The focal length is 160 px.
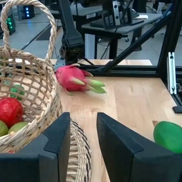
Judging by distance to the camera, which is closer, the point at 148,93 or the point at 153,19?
the point at 148,93

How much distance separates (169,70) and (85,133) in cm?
38.9

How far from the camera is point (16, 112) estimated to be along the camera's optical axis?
39.6 cm

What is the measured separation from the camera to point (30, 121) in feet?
1.435

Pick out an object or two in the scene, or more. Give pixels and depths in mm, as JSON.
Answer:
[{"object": "thin handle", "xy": [52, 36], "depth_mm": 310}]

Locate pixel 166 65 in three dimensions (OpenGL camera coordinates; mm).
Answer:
(272, 93, -640)

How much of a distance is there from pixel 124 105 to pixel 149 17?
104.3 centimetres

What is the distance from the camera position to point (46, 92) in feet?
1.324

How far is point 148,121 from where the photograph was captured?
0.486 meters

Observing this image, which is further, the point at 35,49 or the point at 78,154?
the point at 35,49

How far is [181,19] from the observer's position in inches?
22.47

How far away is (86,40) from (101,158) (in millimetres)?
1062

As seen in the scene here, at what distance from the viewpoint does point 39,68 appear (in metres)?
0.354

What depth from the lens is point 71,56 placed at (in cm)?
68.6

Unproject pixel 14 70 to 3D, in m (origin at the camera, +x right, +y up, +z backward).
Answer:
(-0.200, 0.054, -0.403)

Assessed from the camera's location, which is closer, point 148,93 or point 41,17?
point 148,93

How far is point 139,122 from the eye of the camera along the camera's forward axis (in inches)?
18.84

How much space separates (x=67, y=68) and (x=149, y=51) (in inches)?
114.04
